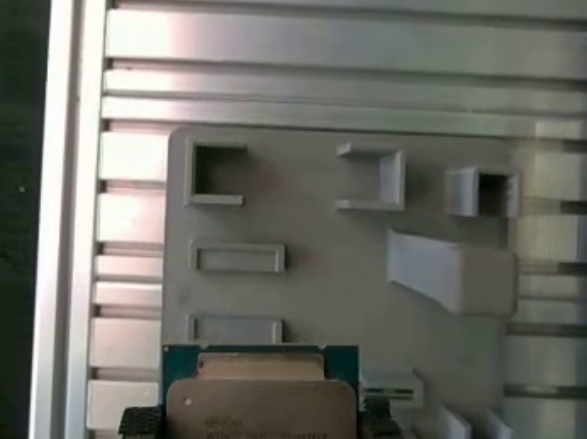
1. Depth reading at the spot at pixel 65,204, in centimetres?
around 42.3 cm
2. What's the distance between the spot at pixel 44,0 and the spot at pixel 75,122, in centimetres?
around 95.6 cm
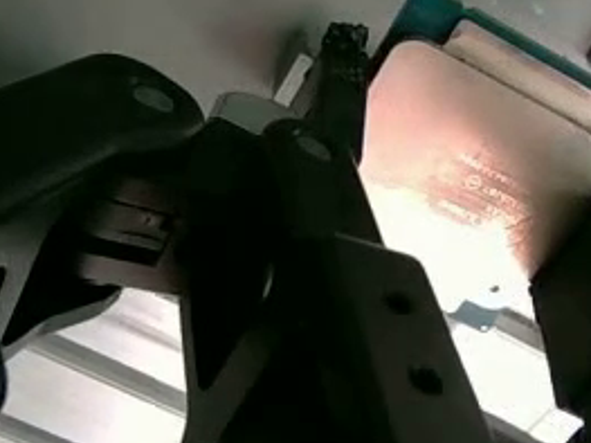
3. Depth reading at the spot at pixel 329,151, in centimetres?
around 11.0 cm
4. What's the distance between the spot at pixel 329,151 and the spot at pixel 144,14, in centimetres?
around 10.7 cm
